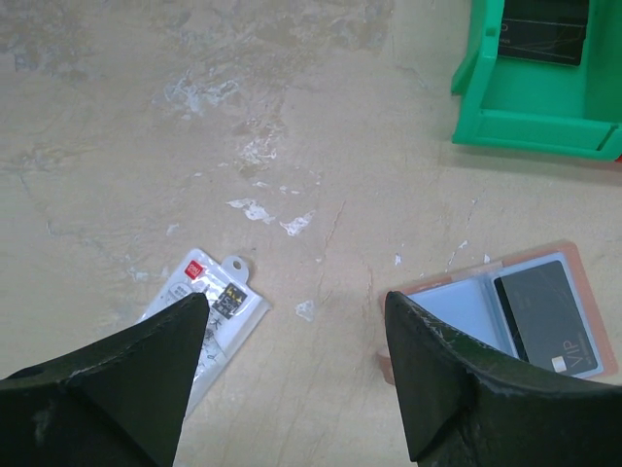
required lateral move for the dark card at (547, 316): right
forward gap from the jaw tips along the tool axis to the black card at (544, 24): 9.9 in
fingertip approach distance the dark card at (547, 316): 2.6 in
